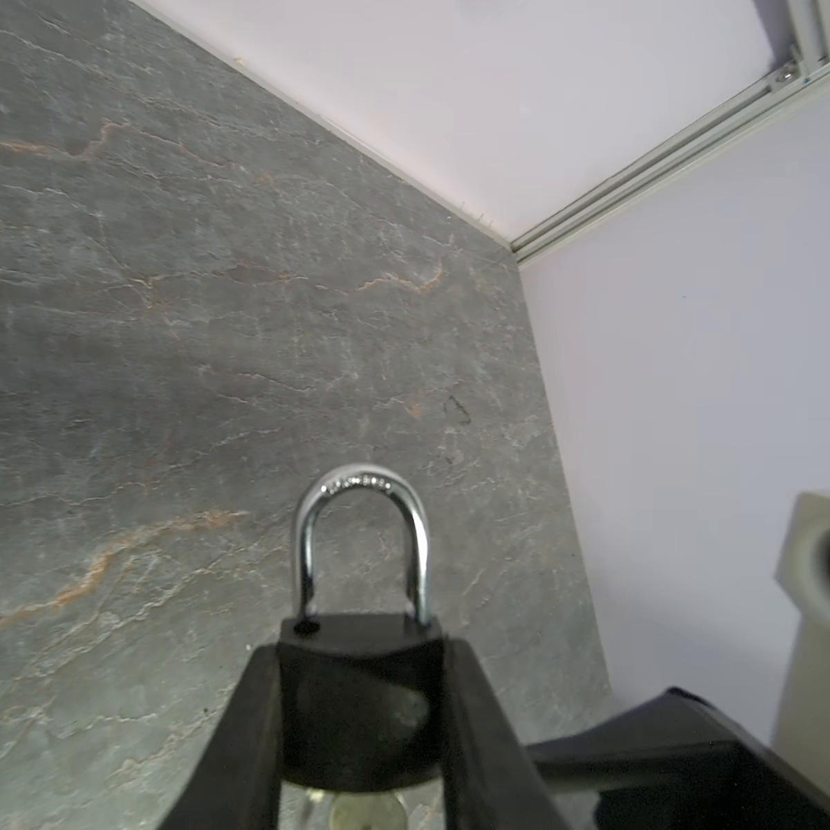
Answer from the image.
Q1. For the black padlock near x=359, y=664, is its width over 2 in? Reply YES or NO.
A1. NO

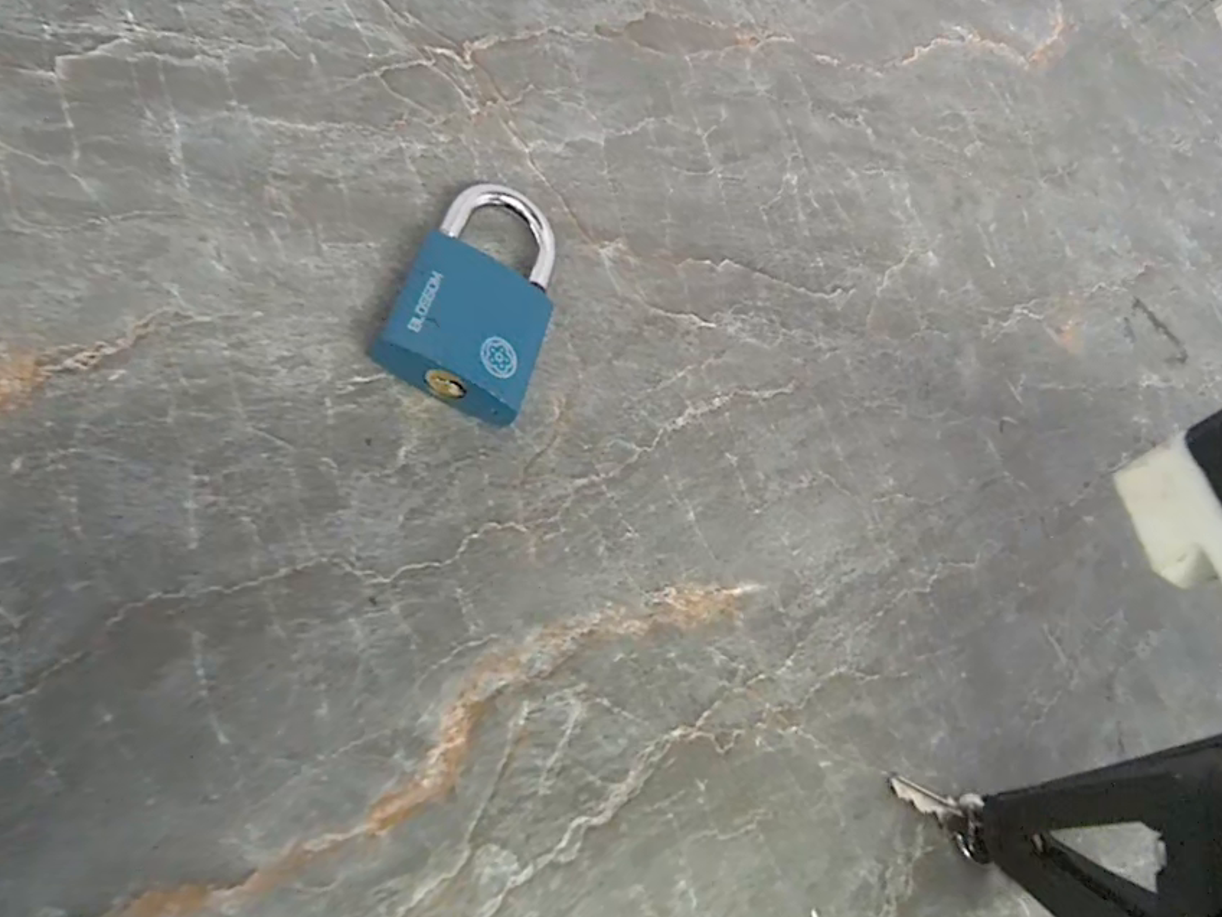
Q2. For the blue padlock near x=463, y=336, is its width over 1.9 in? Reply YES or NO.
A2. NO

